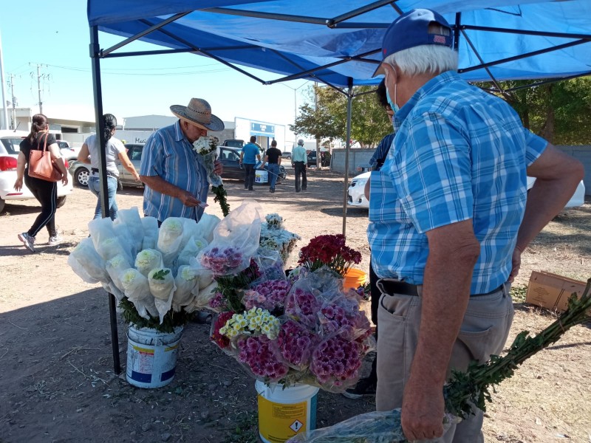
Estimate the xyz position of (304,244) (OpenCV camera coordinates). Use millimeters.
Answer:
(155, 391, 7395)

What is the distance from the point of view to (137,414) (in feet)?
9.46

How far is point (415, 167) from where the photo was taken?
1.18 m

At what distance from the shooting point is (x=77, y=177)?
576 inches

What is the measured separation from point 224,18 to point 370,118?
2522cm

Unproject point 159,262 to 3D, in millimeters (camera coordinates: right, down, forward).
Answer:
(-855, 257, 2760)

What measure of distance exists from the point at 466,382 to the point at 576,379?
2786 millimetres

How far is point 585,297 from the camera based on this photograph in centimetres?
124

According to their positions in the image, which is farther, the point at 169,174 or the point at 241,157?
the point at 241,157

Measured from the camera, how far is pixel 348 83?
582 centimetres

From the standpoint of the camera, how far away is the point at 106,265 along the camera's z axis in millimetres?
2758

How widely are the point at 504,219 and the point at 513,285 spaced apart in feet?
15.8

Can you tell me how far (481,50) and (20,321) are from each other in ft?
18.8

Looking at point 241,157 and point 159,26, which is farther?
point 241,157

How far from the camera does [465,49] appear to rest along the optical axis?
5133 mm

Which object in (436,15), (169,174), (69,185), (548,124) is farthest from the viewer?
(548,124)

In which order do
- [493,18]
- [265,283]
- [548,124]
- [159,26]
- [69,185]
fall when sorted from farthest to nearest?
1. [548,124]
2. [69,185]
3. [493,18]
4. [159,26]
5. [265,283]

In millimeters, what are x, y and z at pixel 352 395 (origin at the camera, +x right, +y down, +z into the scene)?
(405, 1231, 3113)

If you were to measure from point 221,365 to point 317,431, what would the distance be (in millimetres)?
2066

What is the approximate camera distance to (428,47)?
1310 mm

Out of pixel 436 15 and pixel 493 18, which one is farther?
pixel 493 18

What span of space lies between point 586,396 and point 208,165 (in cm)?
339

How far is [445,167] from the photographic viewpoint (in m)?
1.14
